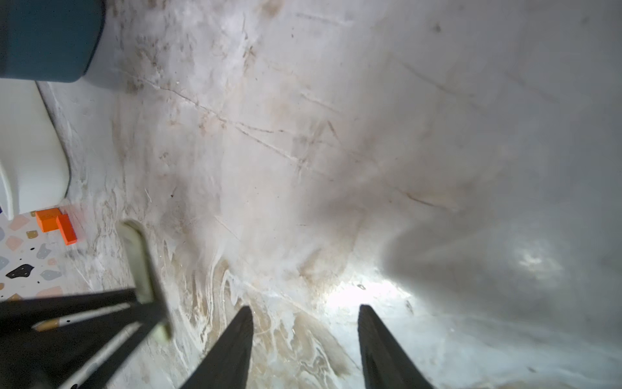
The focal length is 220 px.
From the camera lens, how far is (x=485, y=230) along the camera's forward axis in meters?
0.084

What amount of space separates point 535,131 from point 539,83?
1.4cm

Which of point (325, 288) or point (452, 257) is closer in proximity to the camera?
point (452, 257)

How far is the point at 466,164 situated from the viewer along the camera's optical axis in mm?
83

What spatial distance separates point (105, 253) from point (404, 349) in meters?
0.421

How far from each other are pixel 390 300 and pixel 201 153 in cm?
15.6

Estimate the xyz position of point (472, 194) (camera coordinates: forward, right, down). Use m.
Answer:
(0.084, 0.064, 0.000)

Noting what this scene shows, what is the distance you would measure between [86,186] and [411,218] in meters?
0.431

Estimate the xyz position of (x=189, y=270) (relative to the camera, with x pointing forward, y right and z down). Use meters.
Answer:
(0.210, -0.112, 0.069)

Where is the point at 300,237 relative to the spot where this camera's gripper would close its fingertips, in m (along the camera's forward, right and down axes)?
(0.036, -0.004, -0.026)

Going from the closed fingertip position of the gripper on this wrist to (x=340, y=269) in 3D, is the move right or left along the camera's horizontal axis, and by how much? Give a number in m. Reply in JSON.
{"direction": "right", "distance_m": 0.018}

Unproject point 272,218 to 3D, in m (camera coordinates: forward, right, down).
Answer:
(0.141, -0.022, 0.015)

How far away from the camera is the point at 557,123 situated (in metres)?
0.069

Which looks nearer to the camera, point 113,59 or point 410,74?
point 410,74

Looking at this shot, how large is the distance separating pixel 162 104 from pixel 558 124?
0.231 meters

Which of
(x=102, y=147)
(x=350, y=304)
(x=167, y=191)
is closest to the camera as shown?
(x=350, y=304)

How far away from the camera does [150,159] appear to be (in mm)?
207

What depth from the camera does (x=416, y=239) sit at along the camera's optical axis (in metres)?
0.098

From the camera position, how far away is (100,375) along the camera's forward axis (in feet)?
0.436

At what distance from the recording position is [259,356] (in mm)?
178

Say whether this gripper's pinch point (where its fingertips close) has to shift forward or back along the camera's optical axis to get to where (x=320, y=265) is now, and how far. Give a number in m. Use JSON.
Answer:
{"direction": "forward", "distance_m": 0.033}

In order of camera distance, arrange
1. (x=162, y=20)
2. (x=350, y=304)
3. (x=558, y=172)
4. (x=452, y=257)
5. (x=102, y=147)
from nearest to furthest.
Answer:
(x=558, y=172) → (x=452, y=257) → (x=350, y=304) → (x=162, y=20) → (x=102, y=147)

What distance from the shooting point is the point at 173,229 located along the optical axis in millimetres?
211

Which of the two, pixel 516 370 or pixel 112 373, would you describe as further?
pixel 112 373

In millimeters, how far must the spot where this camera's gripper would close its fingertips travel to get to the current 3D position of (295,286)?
47

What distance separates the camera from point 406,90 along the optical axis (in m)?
0.089

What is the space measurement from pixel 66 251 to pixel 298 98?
0.657 meters
